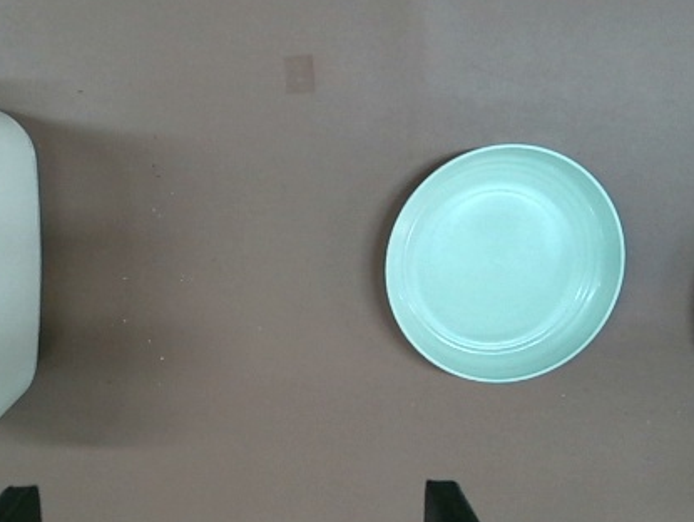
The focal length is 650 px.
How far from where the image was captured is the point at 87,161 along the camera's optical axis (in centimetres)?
51.2

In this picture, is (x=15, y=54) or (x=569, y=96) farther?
(x=569, y=96)

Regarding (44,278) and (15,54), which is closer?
(15,54)

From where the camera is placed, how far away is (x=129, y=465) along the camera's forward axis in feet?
1.847

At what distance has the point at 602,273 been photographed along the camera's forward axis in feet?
1.861

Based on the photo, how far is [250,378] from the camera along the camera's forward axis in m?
0.563

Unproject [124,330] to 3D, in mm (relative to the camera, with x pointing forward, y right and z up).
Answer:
(541, -191, -60)

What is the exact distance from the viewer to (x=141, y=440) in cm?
56.0

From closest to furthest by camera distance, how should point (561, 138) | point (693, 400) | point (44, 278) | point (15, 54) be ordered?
point (15, 54), point (44, 278), point (561, 138), point (693, 400)

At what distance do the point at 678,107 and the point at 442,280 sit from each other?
244 mm

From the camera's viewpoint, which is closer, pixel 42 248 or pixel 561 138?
pixel 42 248

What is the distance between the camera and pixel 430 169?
55.1 centimetres

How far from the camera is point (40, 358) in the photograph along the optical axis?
0.536m

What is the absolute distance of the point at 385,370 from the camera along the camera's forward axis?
57.7 cm

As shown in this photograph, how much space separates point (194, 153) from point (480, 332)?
286mm

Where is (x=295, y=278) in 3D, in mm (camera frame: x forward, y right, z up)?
(552, -45, -15)

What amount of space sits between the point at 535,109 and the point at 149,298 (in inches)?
14.18

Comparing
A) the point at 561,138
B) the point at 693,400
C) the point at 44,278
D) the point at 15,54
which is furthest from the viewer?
the point at 693,400

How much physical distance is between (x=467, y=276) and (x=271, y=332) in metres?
0.173

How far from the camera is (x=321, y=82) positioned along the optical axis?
0.526m

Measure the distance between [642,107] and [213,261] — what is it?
1.253 feet

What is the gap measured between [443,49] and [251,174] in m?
0.187

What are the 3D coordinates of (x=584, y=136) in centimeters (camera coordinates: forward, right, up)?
(56.3, 19.7, 10.5)
